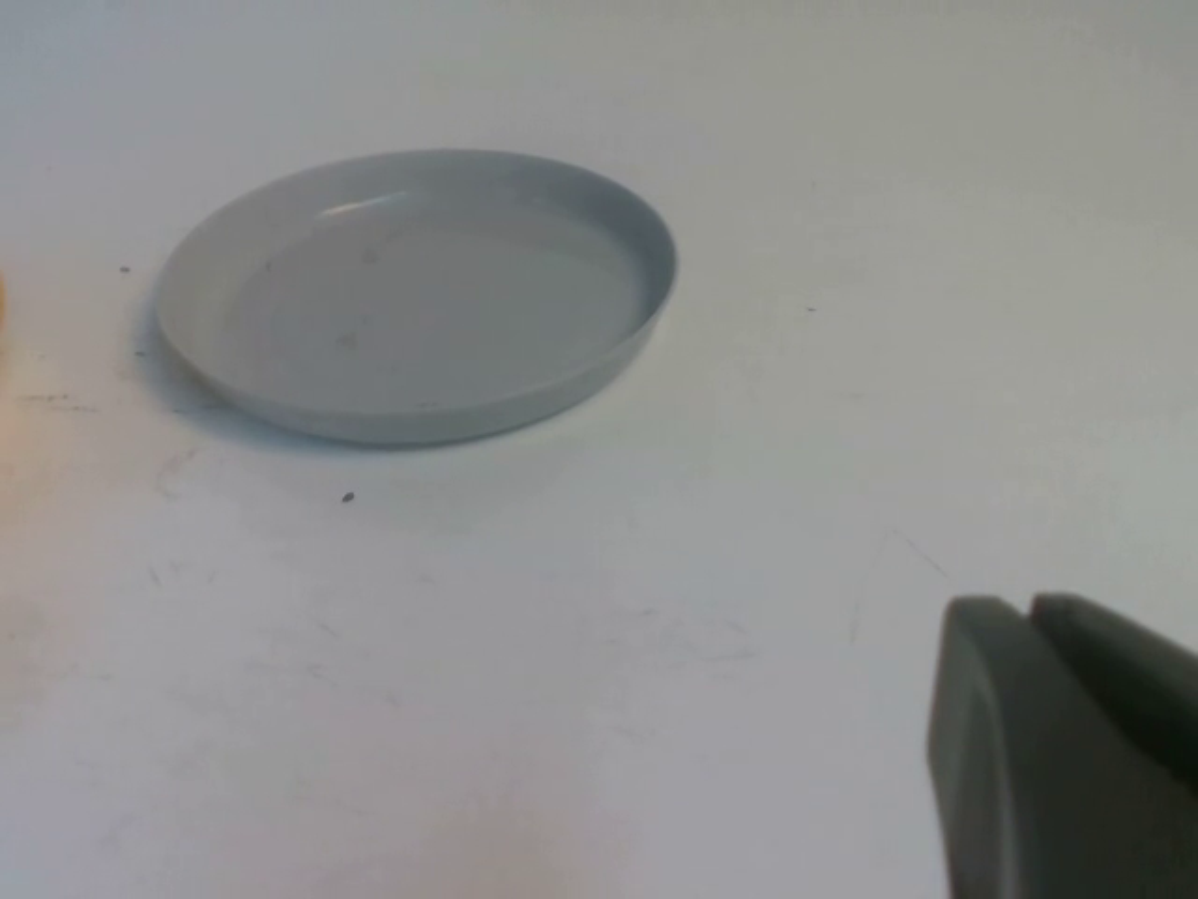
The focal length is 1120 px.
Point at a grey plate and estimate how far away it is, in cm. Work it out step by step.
Pixel: (438, 294)
Edge pixels: (158, 313), (671, 281)
Apparent size = √((671 − 158)² + (313 − 281)²) = 514 px
Actual size ≈ 18.2 cm
Depth = focal length × actual size / apparent size = 1120 × 18.2 / 514 = 39.7 cm
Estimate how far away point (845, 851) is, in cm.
25.3
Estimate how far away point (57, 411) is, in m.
0.37
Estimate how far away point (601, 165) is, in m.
0.51
